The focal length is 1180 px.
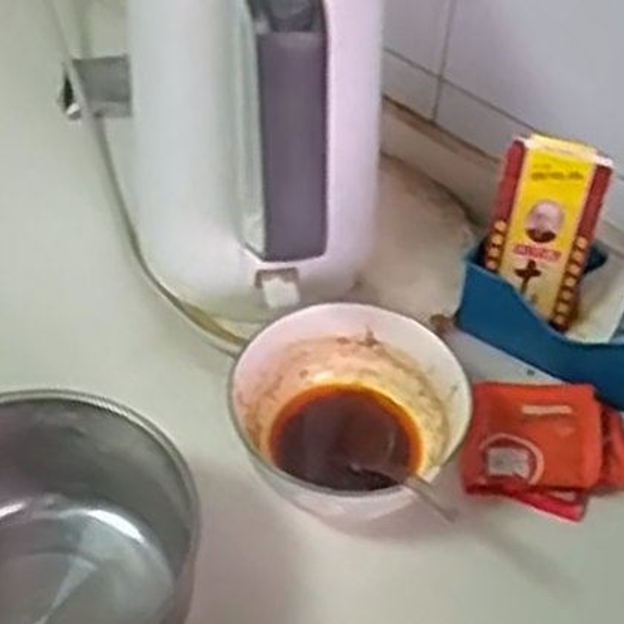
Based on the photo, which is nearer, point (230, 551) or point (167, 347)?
point (230, 551)

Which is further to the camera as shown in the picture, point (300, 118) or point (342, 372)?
point (342, 372)

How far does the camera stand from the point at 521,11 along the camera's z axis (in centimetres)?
69.7

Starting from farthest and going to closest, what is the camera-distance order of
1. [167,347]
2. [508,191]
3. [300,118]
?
[167,347], [508,191], [300,118]

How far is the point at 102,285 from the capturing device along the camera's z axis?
73.4cm

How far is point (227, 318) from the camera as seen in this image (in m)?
0.697

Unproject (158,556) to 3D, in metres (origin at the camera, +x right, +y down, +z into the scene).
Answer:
(-0.079, 0.126, 0.605)

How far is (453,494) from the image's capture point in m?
0.652

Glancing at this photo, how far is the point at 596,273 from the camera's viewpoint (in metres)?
0.722

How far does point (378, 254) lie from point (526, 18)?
0.164 metres

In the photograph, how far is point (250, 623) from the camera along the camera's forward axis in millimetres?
580

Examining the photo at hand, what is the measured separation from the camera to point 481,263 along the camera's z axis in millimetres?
688

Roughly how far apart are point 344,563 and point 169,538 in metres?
0.091

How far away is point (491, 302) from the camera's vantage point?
0.700m

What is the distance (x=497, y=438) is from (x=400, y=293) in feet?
0.382

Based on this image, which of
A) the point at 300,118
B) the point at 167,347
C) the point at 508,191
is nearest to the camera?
the point at 300,118

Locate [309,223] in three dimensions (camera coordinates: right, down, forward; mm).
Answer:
(-1, -42, 568)

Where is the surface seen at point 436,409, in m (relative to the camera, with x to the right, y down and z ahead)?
(0.070, 0.055, 0.655)

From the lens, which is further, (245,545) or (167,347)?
(167,347)

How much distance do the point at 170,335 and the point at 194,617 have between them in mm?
201

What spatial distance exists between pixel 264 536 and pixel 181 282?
0.188m

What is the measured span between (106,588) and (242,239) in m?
0.202

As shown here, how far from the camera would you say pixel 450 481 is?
0.654 m
